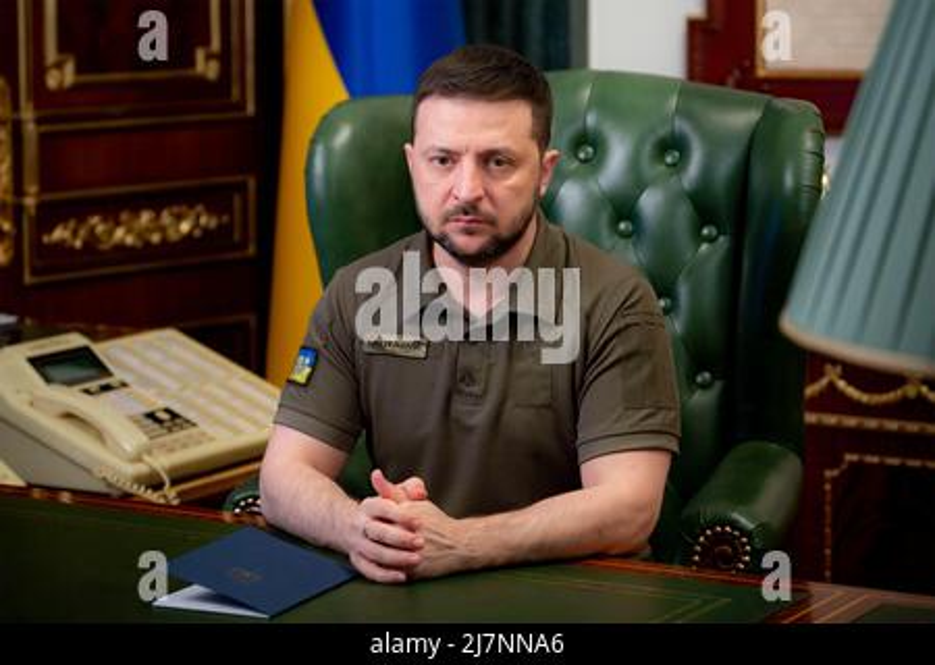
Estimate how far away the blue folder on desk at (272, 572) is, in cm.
393.4
